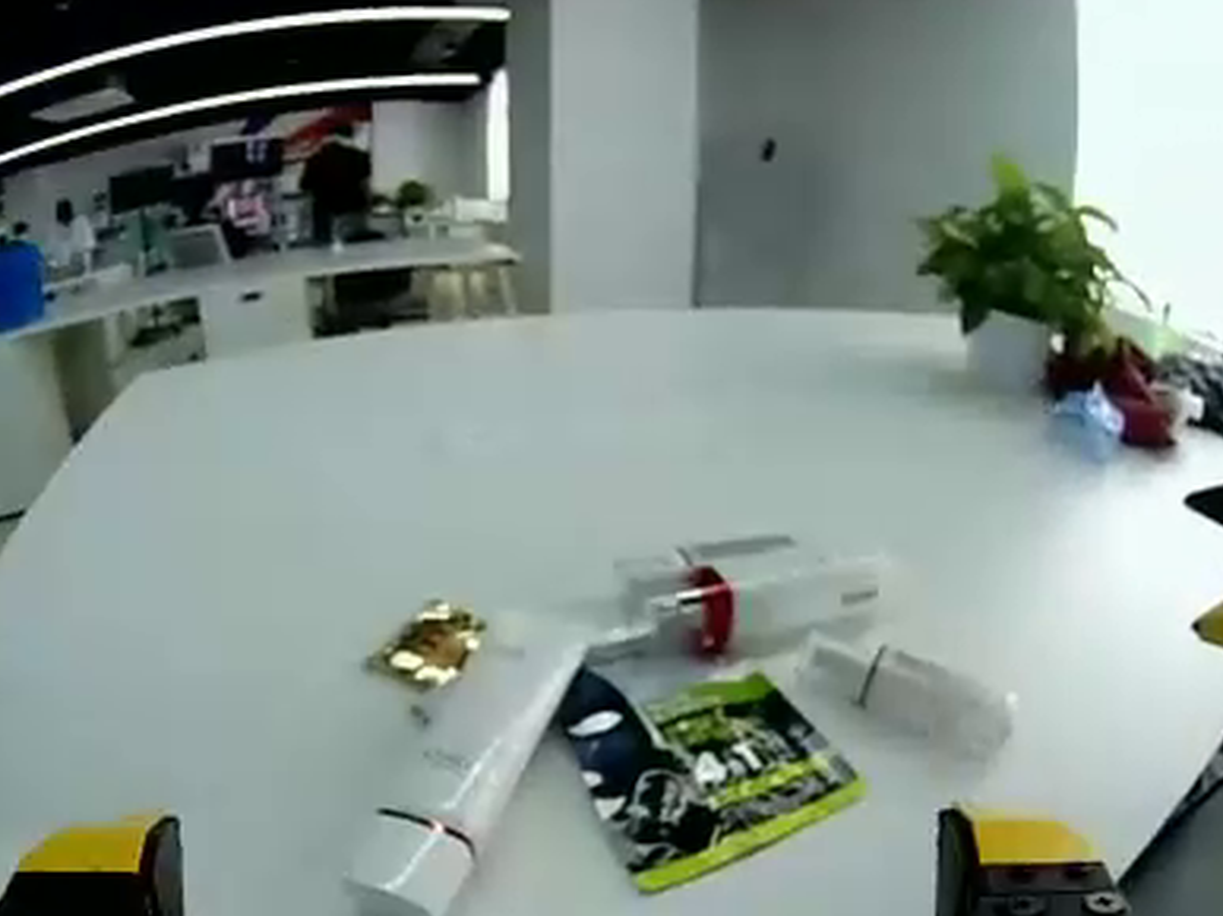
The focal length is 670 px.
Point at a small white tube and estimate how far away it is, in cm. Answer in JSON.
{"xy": [434, 819], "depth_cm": 23.6}
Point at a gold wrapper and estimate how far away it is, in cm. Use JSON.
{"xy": [428, 652], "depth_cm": 36.5}
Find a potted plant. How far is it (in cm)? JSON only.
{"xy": [1019, 263], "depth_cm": 72.8}
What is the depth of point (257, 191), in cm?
414.6
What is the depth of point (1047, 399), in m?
0.85
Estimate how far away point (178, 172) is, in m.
4.16
